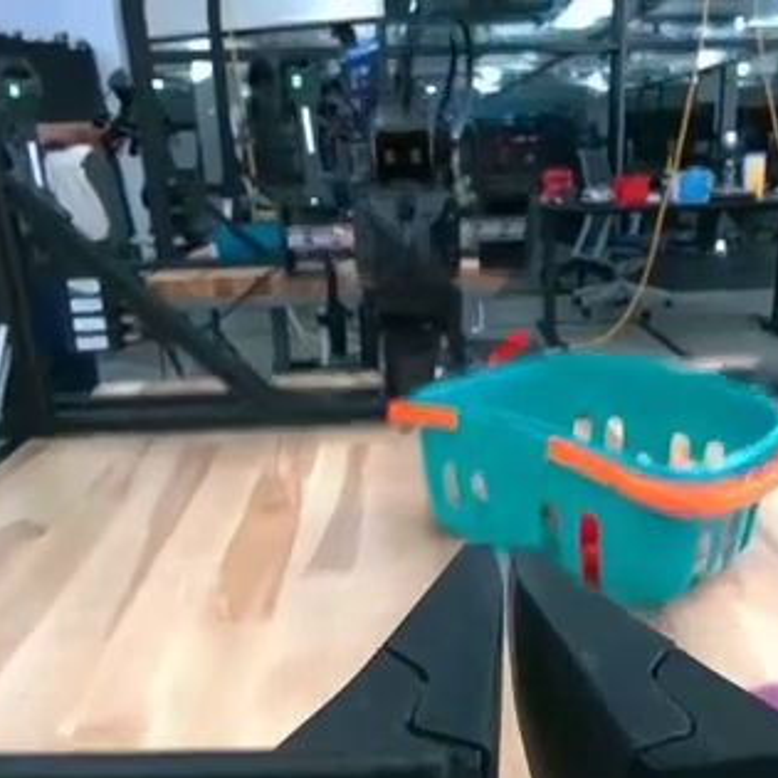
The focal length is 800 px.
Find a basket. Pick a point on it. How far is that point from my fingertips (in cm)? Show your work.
Where the fingertips would meet: pixel (528, 578), depth ≈ 10.9 cm
Basket: pixel (606, 458), depth ≈ 41.0 cm
Ahead = object depth − fingertip depth = 41.0 − 10.9 = 30.1 cm
Right of the fingertips ≈ 6.9 cm
Down from the fingertips ≈ -1.0 cm
Straight-line distance = √(ahead² + right² + down²) = √(30.1² + 6.9² + (-1.0)²) = 30.9 cm
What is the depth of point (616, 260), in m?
5.072
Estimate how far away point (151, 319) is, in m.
0.717
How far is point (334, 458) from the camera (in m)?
0.687
